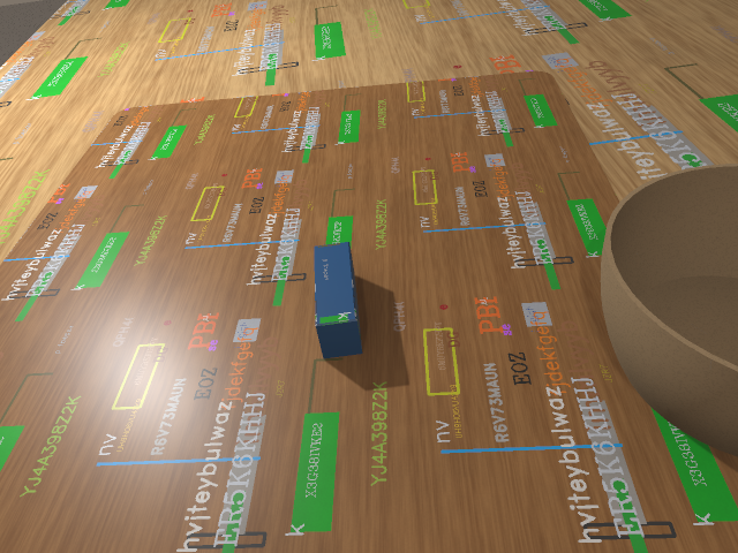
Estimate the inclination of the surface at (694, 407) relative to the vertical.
about 13 degrees
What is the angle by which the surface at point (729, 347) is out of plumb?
about 90 degrees
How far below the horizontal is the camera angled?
about 42 degrees
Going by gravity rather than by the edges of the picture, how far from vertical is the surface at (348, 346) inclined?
about 0 degrees
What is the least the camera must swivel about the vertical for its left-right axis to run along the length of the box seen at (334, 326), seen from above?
about 85 degrees
